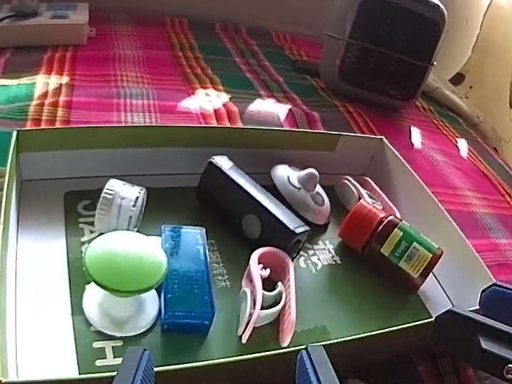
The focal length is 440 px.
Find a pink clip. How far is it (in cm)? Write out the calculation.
Location: (268, 263)
Edge pixels: (240, 294), (295, 298)
Span in the image = sqrt((295 - 240)^2 + (298 - 294)^2) = 55 px
Real span ≈ 2.5 cm
Distance = focal length * real span / span in the image = 440 * 2.5 / 55 = 20.0 cm
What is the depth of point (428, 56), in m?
0.38
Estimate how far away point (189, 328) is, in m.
0.18
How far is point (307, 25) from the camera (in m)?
0.55
